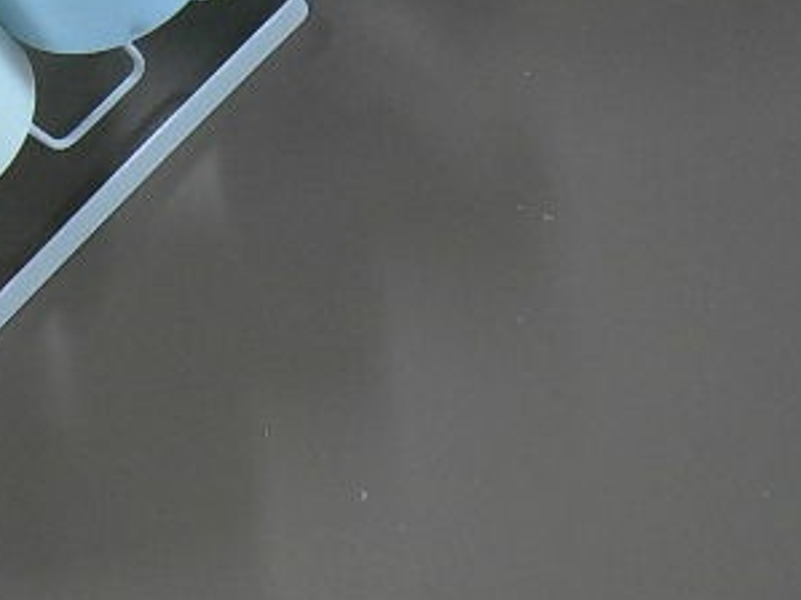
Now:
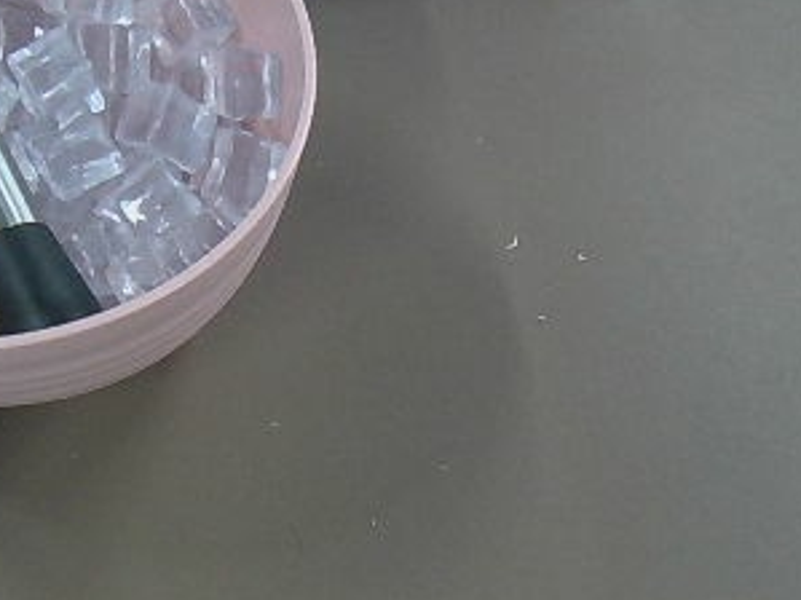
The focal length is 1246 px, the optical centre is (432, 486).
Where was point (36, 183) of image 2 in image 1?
out of view
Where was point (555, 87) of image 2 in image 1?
out of view
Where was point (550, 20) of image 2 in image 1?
out of view
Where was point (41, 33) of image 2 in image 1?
out of view
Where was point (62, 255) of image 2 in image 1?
out of view
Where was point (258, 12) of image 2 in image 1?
out of view
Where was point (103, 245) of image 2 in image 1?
out of view
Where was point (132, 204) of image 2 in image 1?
out of view
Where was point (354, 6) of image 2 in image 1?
out of view
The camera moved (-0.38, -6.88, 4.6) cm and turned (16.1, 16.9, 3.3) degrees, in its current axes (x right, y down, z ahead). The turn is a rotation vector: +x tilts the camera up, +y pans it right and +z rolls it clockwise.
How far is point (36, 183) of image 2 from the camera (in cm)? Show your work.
Match in image 1: out of view, so can't triangulate
Depth by eye ≈ 38.7 cm
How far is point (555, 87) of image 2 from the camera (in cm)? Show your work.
Match in image 1: out of view, so can't triangulate
Depth by eye ≈ 50.8 cm
